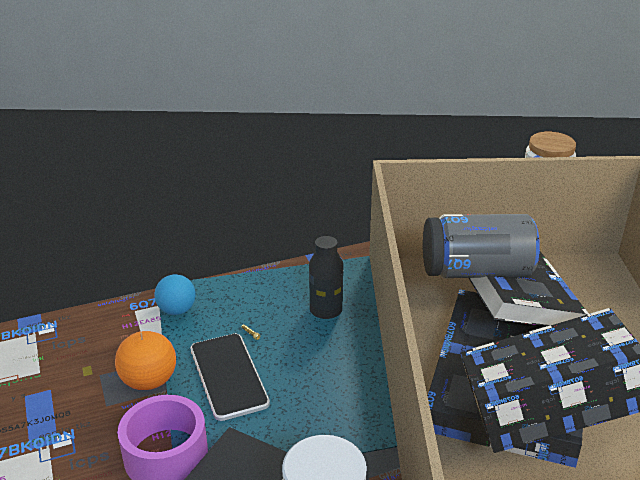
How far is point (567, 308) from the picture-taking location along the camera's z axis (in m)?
0.94

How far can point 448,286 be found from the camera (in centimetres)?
114.0

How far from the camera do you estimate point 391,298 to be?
3.012 feet

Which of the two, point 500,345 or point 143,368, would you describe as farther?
point 143,368

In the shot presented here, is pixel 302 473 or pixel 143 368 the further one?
pixel 143 368

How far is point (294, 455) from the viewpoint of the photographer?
72.1cm

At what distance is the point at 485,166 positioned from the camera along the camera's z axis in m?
1.12

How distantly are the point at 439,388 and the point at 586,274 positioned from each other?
0.39m

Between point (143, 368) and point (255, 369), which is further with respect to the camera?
point (255, 369)

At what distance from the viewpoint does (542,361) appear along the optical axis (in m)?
0.80

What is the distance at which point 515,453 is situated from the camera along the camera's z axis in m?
0.88

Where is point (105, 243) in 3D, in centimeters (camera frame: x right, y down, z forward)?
(-78.3, 1.3, 281.1)

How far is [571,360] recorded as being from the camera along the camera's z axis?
787mm

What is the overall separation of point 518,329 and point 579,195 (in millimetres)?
270

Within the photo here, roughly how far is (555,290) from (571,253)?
0.26 m

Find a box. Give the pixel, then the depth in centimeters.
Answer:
[555, 379], 77.0 centimeters

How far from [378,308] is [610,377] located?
37.5cm

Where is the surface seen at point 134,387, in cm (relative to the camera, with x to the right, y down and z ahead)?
(-22.7, 18.0, 94.1)

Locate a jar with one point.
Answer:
[480,245]
